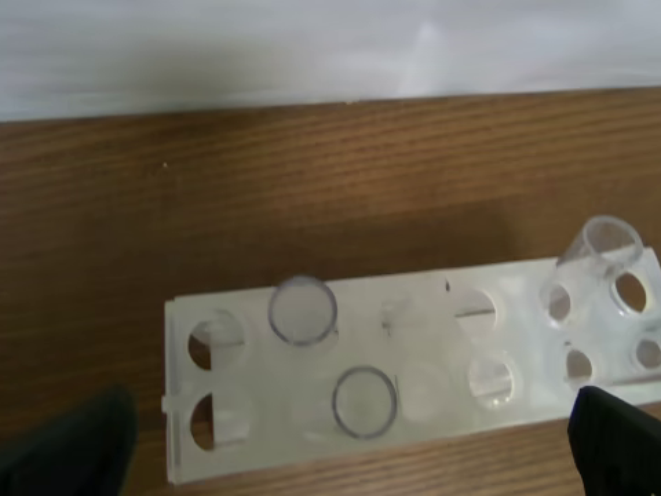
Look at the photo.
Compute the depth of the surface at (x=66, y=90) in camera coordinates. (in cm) The camera is 25.2 cm from the surface at (x=66, y=90).
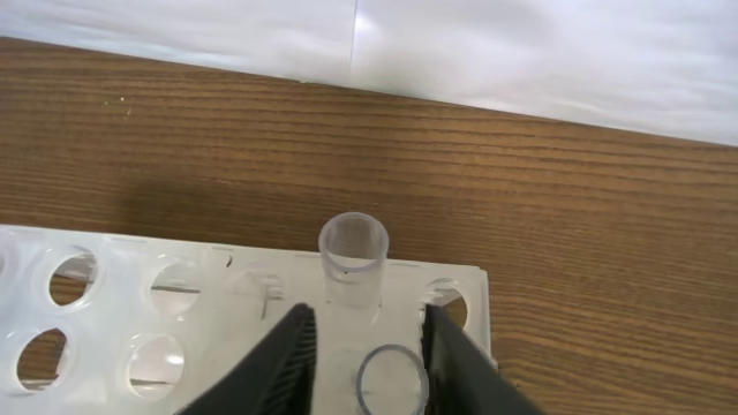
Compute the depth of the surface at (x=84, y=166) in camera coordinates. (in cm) The camera is 23.0 cm from the surface at (x=84, y=166).
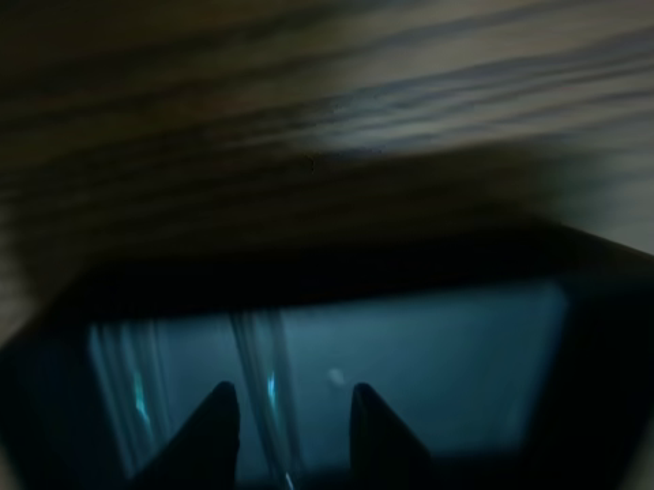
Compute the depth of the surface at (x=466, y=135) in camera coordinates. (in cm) The camera is 13.5 cm from the surface at (x=466, y=135).
